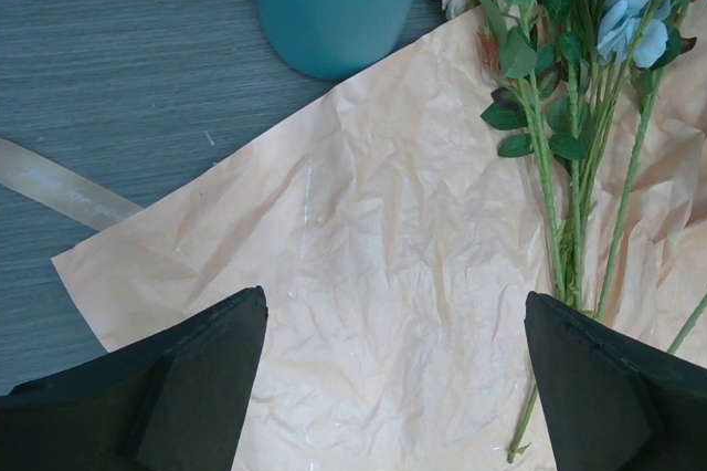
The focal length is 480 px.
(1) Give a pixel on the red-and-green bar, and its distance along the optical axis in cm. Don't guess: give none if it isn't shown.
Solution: none
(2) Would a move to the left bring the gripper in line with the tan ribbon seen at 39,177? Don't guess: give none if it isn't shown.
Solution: Yes
